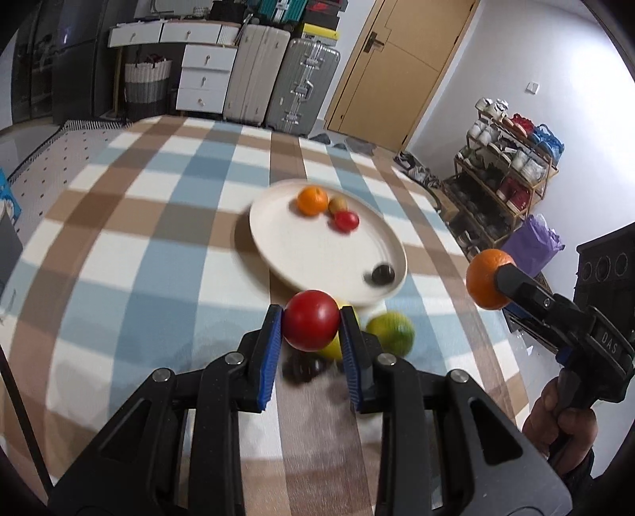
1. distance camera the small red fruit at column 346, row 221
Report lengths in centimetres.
31.4 cm.
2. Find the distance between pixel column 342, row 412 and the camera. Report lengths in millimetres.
Close to 168 mm.
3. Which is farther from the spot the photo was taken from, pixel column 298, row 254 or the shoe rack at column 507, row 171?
The shoe rack at column 507, row 171, I'd say.
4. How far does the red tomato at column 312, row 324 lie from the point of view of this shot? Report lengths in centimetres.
Approximately 11.0 cm.
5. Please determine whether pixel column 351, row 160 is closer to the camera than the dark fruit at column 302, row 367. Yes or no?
No.
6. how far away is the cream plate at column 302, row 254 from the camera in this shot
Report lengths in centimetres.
The depth is 27.3 cm.
